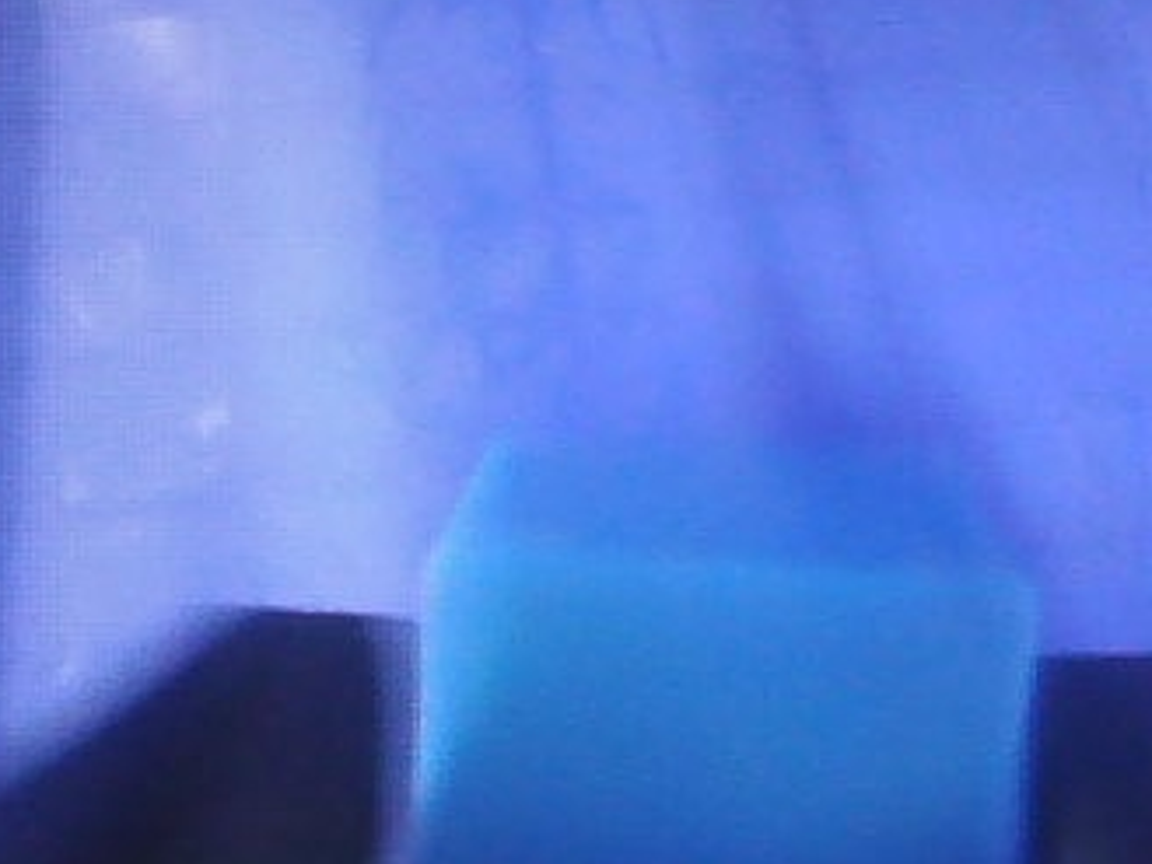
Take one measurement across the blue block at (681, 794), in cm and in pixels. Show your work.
True size ≈ 3.4 cm
Edges: (422, 782), (1017, 810)
Apparent size = √((1017 − 422)² + (810 − 782)²) = 596 px
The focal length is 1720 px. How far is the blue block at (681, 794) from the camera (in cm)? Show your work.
Depth = focal length × true size / apparent size = 1720 × 3.4 / 596 = 9.8 cm
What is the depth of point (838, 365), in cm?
33.2
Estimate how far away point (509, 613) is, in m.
0.096
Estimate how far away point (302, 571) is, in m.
0.295
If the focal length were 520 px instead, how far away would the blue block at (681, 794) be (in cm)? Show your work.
Depth = focal length × true size / apparent size = 520 × 3.4 / 596 = 3.0 cm
